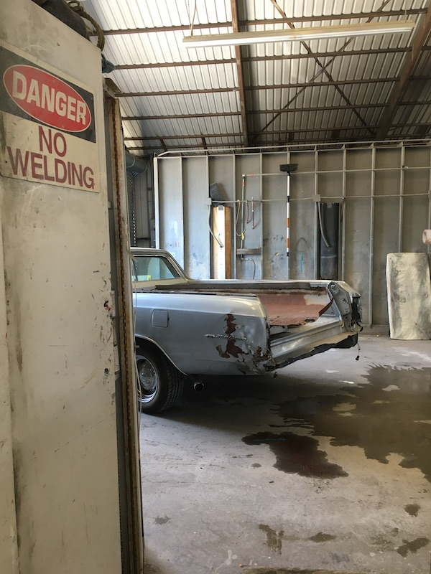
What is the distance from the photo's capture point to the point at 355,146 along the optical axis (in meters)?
9.62

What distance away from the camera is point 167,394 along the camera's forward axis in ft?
12.6

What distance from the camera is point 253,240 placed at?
861cm

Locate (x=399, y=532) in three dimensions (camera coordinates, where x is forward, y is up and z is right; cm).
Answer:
(223, -136, 102)

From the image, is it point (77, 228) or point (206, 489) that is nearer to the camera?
point (77, 228)

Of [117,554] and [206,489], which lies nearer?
[117,554]

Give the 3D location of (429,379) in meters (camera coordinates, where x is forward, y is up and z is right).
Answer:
(4.99, -1.14, 2.65)

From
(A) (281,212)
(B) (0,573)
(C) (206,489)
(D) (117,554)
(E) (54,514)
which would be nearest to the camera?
(B) (0,573)

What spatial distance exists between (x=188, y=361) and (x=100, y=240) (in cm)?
209

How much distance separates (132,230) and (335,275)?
5241 mm

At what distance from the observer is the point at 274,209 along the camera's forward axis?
856 centimetres

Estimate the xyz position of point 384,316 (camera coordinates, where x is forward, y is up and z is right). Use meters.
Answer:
(8.38, -0.62, 3.51)

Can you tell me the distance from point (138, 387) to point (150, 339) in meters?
1.50

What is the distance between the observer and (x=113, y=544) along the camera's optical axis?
1588 millimetres

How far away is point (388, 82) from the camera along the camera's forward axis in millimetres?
8047

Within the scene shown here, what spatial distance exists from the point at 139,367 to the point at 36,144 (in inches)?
119

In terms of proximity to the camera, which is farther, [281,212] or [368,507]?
[281,212]

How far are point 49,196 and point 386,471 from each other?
2.84m

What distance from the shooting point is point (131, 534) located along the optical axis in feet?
5.92

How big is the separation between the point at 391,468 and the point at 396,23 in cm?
545

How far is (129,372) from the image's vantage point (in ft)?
5.81

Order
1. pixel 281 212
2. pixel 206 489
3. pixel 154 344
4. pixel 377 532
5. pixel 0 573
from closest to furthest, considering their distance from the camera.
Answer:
pixel 0 573 → pixel 377 532 → pixel 206 489 → pixel 154 344 → pixel 281 212

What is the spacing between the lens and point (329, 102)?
8.62 meters
